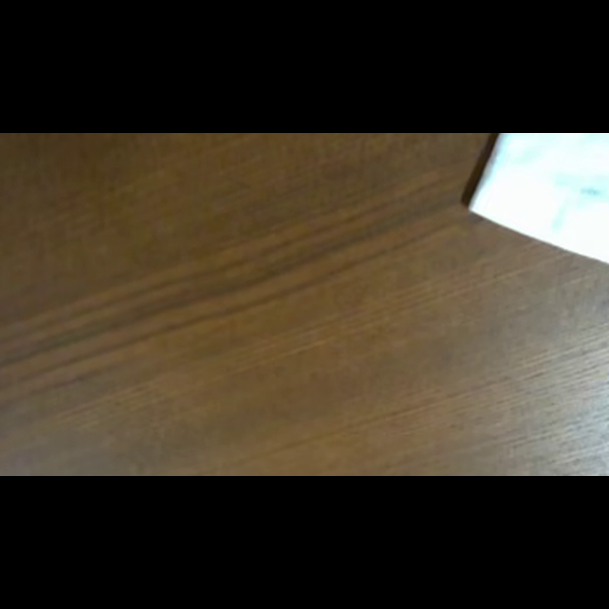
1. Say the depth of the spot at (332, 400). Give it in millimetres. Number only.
270
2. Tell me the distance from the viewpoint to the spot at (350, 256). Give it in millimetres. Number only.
254
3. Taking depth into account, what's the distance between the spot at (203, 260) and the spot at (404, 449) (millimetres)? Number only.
132
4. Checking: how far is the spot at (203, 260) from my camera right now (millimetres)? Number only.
262
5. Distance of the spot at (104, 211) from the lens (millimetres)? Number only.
262
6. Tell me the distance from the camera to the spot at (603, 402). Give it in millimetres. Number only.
256
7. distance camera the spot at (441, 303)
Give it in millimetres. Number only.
254
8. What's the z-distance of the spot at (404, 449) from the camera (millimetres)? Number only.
271
